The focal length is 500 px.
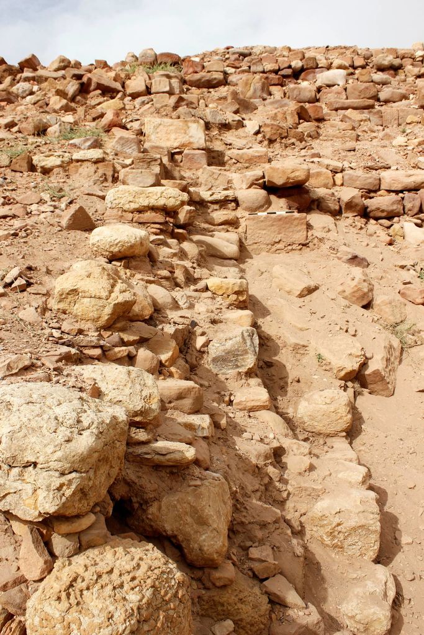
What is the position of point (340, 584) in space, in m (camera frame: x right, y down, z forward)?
(0.72, 1.50, 2.79)

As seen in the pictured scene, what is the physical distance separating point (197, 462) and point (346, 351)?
92.2 inches

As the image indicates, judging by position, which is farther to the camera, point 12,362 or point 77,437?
point 12,362

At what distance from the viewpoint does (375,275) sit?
602cm

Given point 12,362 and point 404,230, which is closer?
point 12,362

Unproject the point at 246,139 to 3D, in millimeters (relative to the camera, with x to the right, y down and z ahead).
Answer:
(589, -3023, 8406)

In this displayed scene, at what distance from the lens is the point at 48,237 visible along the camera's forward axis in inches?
187

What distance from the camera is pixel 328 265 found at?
5.91 m

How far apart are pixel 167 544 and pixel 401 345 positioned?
3.64m

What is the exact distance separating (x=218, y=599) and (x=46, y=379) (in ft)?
4.36

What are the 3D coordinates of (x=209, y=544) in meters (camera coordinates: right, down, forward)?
(-0.01, 1.04, 2.27)

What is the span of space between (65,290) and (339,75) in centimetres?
916

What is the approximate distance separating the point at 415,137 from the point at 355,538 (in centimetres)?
773

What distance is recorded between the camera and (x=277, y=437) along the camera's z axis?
3500 millimetres

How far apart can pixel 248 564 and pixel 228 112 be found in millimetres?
8263

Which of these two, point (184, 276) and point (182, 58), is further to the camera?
point (182, 58)

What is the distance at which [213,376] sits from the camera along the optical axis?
12.7 ft

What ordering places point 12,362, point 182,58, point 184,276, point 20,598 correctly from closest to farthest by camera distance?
point 20,598, point 12,362, point 184,276, point 182,58

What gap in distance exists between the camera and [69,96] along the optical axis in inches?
341

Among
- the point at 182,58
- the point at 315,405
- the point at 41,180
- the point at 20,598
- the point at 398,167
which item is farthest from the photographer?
the point at 182,58

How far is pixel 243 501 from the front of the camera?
2.82 m

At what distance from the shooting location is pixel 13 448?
5.88 ft

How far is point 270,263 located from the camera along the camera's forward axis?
5.93 meters
